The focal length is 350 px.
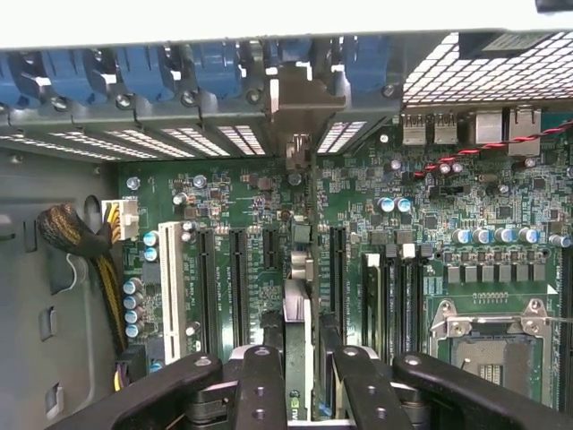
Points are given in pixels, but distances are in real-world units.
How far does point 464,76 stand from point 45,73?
0.481 feet

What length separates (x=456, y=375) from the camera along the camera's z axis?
0.092 metres

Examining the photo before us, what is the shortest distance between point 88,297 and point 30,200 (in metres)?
0.067

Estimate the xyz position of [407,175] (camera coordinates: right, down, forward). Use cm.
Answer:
(7.3, -2.7, 21.1)

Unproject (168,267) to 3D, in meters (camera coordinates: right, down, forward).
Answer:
(-0.070, 0.029, 0.210)

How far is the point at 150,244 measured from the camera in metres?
0.214

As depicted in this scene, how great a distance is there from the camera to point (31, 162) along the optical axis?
156mm

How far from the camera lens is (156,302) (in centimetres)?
22.2

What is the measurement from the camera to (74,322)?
0.185m

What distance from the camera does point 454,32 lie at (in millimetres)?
68

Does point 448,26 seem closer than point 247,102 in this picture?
Yes

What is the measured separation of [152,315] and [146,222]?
0.059 meters

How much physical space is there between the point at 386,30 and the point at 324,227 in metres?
0.157

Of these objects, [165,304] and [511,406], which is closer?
[511,406]

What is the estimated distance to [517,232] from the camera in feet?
0.708

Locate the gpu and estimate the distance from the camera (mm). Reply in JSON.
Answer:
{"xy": [297, 332], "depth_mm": 136}

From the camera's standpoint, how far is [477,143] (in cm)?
18.7

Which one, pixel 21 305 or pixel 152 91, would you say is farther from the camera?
pixel 21 305
